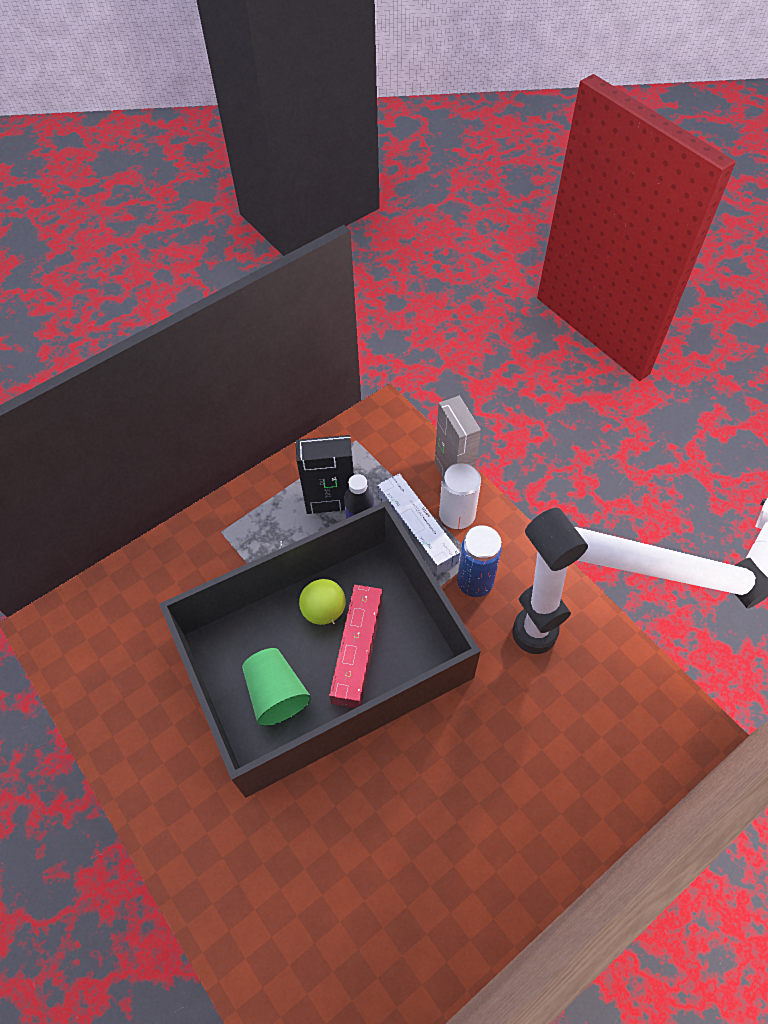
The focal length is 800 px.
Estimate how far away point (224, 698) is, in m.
1.285
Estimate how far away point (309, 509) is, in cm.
145.0
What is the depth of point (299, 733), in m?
1.254
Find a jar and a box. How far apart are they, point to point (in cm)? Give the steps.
Jar: at (479, 561), depth: about 126.3 cm
Box: at (455, 435), depth: about 134.2 cm
Offset in the image plane: about 20.8 cm
Depth offset = 134.2 - 126.3 = 7.9 cm
Straight-line distance = sqrt(offset in the image plane^2 + depth offset^2) = sqrt(20.8^2 + 7.9^2) = 22.2 cm
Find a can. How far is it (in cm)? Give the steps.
Pixel: (459, 495)
Opposite edges: (441, 494), (477, 497)
Size in pixels = sqrt((477 - 441)^2 + (497 - 494)^2) = 36 px
Actual size: about 6.1 cm
Depth = focal length * actual size / size in pixels = 800 * 6.1 / 36 = 135.6 cm
